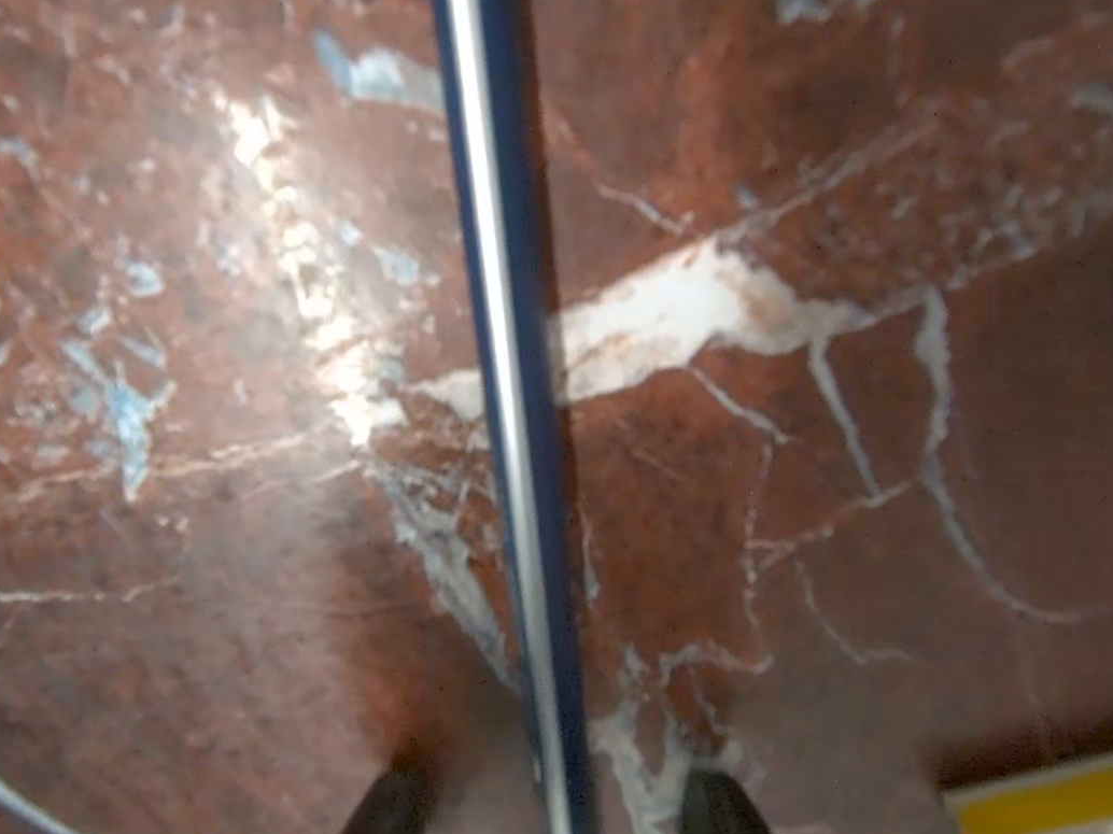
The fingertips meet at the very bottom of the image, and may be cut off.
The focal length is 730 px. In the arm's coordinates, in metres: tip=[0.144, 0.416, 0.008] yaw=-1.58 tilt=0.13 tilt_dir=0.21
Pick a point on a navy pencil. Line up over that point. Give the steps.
Navy pencil: pixel (490, 242)
Where the gripper would land: (552, 802)
Gap right in the picture ≈ -0.006 m
Gap up in the picture ≈ 0.069 m
Picture right, in the arm's axes = (cos(yaw), sin(yaw)) = (cos(-1.58), sin(-1.58)) = (-0.009, -1.000)
Picture up, in the arm's axes = (-sin(yaw), cos(yaw)) = (1.000, -0.009)
Move = gap right * picture right + gap up * picture up = -0.006 * (-0.009, -1.000) + 0.069 * (1.000, -0.009) = (0.069, 0.005) m
Target = tip + move = (0.144, 0.416) + (0.069, 0.005) = (0.213, 0.421) m
Distance to move = sqrt(0.069^2 + 0.005^2) = 0.069 m
Already lined up (within 0.02 m)? 0.069 >= 0.02, so no
